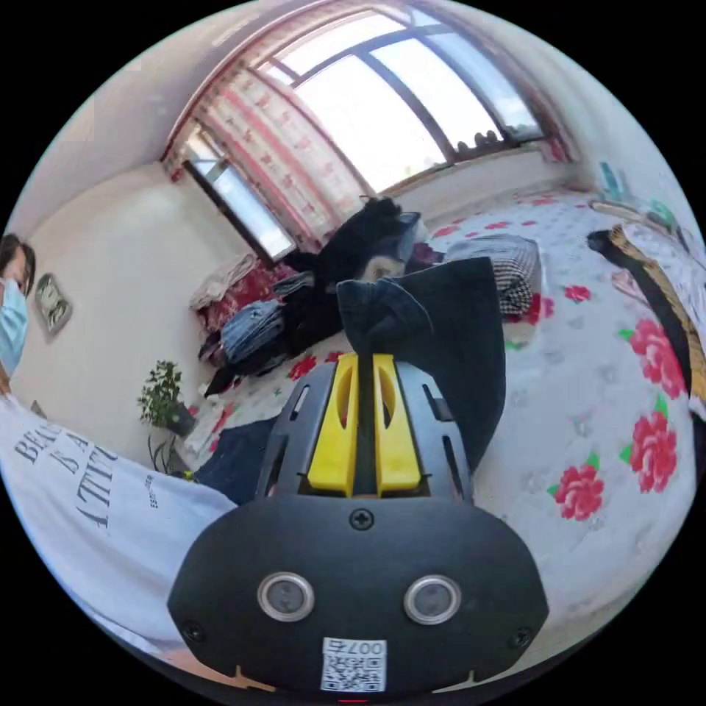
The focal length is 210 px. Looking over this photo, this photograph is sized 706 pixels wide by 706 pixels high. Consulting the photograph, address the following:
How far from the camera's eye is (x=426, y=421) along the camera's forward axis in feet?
0.247

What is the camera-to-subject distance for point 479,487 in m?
0.221

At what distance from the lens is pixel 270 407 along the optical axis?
27.07 inches

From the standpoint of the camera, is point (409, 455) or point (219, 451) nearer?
point (409, 455)

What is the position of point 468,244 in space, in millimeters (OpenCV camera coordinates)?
(338, -342, 503)

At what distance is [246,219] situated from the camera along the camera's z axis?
4.834 feet

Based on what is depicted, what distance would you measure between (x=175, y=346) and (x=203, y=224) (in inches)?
47.12

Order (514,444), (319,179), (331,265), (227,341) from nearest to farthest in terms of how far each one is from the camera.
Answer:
(514,444) < (331,265) < (227,341) < (319,179)

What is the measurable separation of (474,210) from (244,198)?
78.26 inches

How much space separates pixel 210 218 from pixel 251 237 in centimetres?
63.4

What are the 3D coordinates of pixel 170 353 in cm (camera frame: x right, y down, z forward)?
(-142.5, -5.2, 121.8)

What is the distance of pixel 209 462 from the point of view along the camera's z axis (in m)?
0.576

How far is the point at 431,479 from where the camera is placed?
0.057 m

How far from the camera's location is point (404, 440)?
70mm

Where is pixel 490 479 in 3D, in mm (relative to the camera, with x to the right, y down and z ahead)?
(185, 164, 219)

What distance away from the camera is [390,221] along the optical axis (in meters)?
0.451

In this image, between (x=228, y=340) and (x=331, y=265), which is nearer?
(x=331, y=265)

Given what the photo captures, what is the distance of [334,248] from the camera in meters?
0.525

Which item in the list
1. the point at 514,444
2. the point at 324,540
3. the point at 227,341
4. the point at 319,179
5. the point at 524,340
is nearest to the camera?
the point at 324,540

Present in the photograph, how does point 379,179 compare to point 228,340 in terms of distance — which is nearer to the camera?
point 228,340

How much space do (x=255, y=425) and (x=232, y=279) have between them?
1241 millimetres

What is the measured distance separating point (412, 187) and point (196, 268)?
74.52 inches

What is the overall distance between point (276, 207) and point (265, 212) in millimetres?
238
